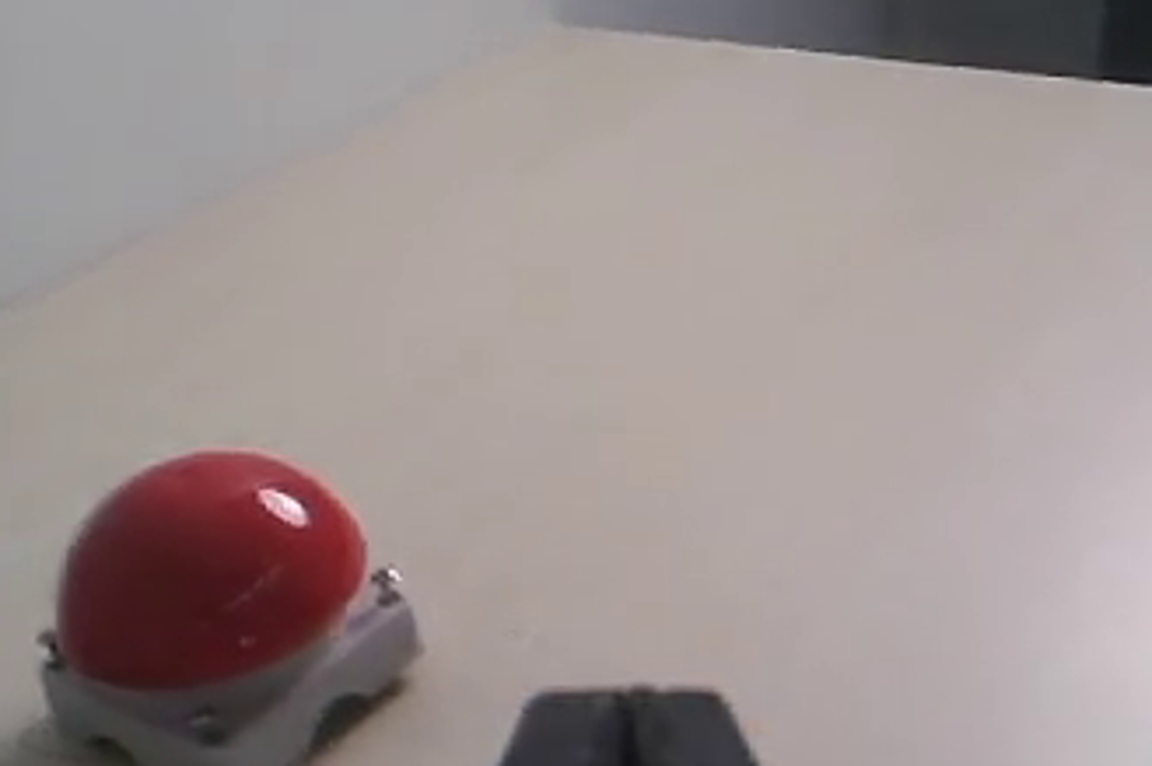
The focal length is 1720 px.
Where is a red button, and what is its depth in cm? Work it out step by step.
Pixel: (225, 557)
Endpoints: (64, 570), (365, 570)
Apparent span = 365 - 64 = 301 px
Real span ≈ 8.7 cm
Depth = focal length × real span / apparent span = 1720 × 8.7 / 301 = 49.7 cm
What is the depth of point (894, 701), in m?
0.508
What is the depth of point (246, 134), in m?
0.921
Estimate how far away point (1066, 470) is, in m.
0.615
